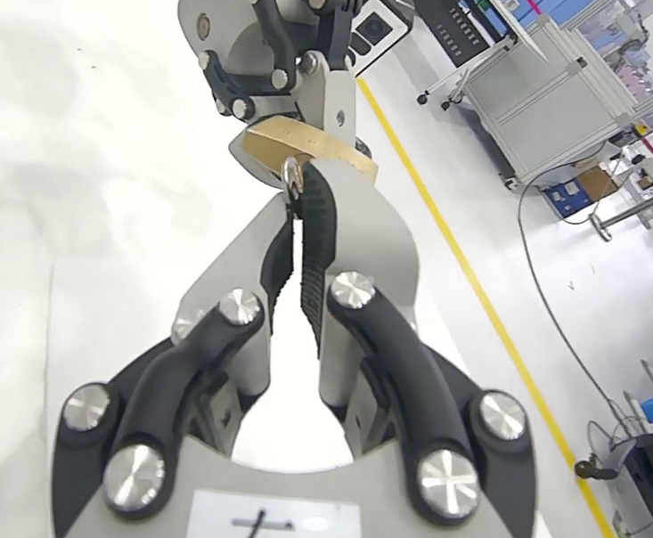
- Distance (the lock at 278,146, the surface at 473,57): 3.20 m
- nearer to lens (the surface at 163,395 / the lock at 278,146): The surface at 163,395
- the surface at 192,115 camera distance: 0.43 m
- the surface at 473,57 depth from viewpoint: 2.82 m
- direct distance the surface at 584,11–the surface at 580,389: 2.48 m
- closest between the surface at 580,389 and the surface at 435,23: The surface at 580,389
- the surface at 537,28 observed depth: 2.91 m
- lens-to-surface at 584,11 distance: 2.81 m
